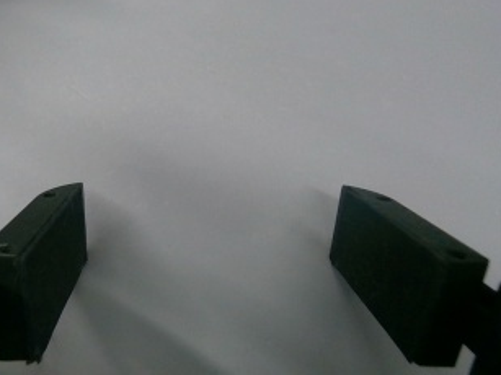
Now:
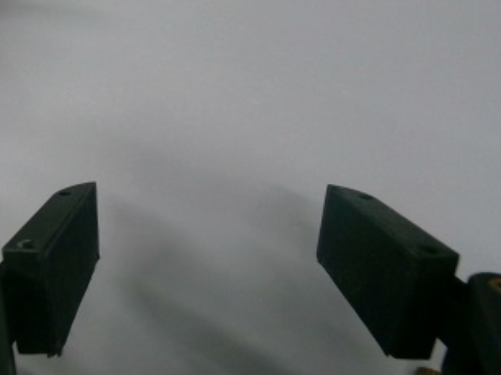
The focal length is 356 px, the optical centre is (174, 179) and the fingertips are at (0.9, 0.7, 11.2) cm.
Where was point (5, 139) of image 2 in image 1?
out of view
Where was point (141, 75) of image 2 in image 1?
[154, 72]
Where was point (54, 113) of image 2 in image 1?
[52, 109]
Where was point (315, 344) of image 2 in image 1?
out of view
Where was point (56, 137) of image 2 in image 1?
[51, 136]
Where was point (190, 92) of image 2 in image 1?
[206, 92]
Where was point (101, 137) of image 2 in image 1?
[104, 138]
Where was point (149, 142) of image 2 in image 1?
[157, 145]
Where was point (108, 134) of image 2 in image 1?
[111, 135]
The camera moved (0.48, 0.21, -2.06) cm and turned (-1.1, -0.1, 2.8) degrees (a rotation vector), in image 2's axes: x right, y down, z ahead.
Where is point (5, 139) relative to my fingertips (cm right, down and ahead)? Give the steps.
In image 1: out of view, so can't triangulate
Depth by eye ~ 14.6 cm
Right of the camera = (x - centre x) * depth / focal length = (5 - 174) * 14.6 / 356 = -6.9 cm
Down from the camera = (y - centre y) * depth / focal length = (139 - 179) * 14.6 / 356 = -1.6 cm
From the fingertips = (right, down, depth) - fingertips = (-6.9, -1.6, 14.6) - (0.9, 0.7, 11.2) = (-7.8, -2.3, 3.4) cm
Between the fingers? no
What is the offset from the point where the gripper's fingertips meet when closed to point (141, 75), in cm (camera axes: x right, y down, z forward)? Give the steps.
In image 1: (154, 72)
Lens distortion: small
With the camera's turn undone = (154, 72) rotated by (1.1, 0.1, -2.8) degrees = (149, 66)
Shift in y = 66 - 75 = -9 px, too small to triangulate
Depth by eye ~ 16.0 cm
Right of the camera = (x - centre x) * depth / focal length = (141 - 174) * 16.0 / 356 = -1.5 cm
Down from the camera = (y - centre y) * depth / focal length = (75 - 179) * 16.0 / 356 = -4.7 cm
From the fingertips = (right, down, depth) - fingertips = (-1.5, -4.7, 16.0) - (0.9, 0.7, 11.2) = (-2.4, -5.4, 4.8) cm
Between the fingers? no
